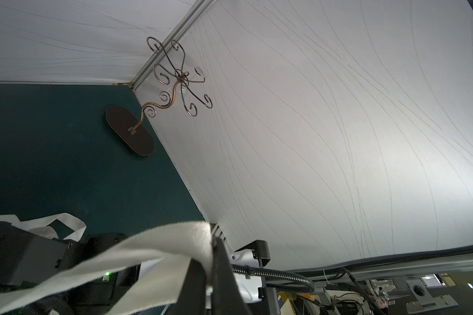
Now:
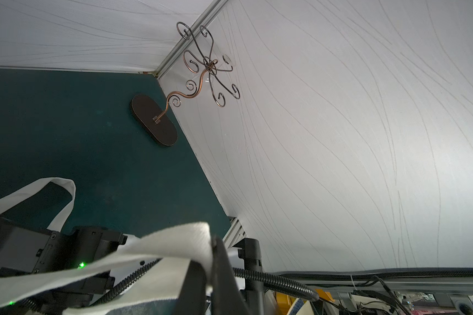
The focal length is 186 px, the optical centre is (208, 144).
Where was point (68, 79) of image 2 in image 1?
[36, 92]
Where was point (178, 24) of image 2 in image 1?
[149, 39]
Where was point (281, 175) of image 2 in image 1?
[256, 179]
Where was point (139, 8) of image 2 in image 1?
[110, 23]
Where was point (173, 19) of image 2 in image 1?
[146, 33]
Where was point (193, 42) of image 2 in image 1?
[165, 56]
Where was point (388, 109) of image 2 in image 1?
[342, 115]
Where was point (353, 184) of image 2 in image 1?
[319, 183]
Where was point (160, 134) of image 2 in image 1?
[136, 144]
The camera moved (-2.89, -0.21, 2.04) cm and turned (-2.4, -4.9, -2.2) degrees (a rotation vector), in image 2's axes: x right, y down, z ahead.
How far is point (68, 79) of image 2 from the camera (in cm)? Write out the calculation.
In image 1: (36, 92)
Lens distortion: small
With the camera's turn undone = (36, 92) rotated by (2.4, 4.9, 2.2) degrees = (64, 82)
Shift in x = 64 - 68 = -4 px, too small to triangulate
Depth ≈ 54.6 cm
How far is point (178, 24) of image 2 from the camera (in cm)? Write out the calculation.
In image 1: (149, 39)
Lens distortion: small, but non-square pixels can throw off triangulation
Depth ≈ 67.0 cm
